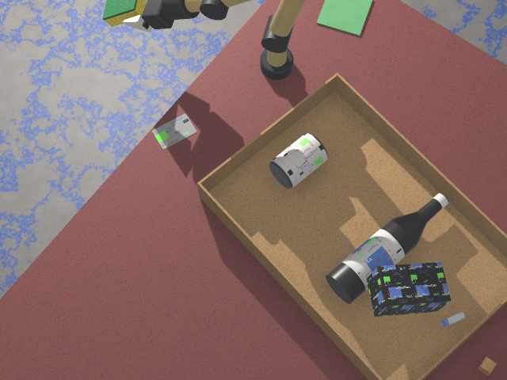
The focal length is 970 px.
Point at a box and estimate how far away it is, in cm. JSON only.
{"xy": [408, 289], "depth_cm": 187.6}
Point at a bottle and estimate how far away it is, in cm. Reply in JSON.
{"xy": [382, 250], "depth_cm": 195.5}
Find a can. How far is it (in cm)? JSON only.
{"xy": [299, 161], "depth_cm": 203.8}
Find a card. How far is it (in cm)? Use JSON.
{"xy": [174, 131], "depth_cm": 215.0}
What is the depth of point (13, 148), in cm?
305.7
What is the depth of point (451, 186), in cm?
201.9
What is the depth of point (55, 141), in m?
3.06
